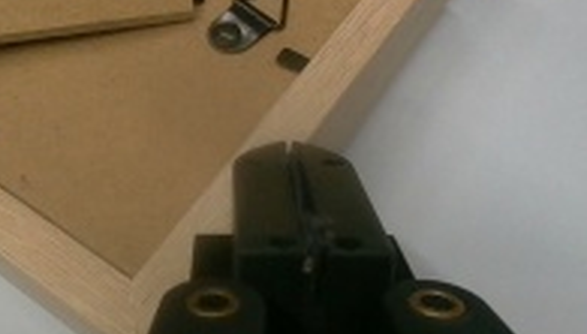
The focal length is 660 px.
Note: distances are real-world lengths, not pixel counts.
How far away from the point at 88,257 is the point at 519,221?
90mm

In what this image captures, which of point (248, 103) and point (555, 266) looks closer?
point (248, 103)

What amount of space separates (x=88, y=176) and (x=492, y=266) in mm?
81

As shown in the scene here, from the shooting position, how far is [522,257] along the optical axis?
136 mm

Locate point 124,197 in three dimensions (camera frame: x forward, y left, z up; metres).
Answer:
(0.096, 0.025, -0.005)

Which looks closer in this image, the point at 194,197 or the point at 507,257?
the point at 194,197

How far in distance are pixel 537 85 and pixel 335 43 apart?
0.07 m

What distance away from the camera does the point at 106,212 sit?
0.10 m

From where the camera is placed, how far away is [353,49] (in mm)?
111

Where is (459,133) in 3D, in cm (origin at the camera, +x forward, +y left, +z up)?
(15.1, -3.6, 0.7)

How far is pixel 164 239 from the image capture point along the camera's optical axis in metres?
0.09

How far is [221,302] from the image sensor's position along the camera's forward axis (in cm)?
6.9

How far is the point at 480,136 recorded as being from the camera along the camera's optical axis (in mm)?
150

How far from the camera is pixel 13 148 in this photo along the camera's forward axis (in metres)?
0.10

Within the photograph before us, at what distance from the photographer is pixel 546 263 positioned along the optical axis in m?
0.14

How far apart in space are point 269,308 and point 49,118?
0.172ft

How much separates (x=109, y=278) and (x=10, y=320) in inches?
1.94

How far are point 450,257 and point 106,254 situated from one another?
7.2cm

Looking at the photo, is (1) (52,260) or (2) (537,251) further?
(2) (537,251)

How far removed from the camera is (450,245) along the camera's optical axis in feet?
0.45

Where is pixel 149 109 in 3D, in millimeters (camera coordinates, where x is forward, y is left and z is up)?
(106, 24, 9)

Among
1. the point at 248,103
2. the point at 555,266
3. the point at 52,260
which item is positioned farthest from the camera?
the point at 555,266

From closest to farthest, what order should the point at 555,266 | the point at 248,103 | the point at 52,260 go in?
the point at 52,260
the point at 248,103
the point at 555,266
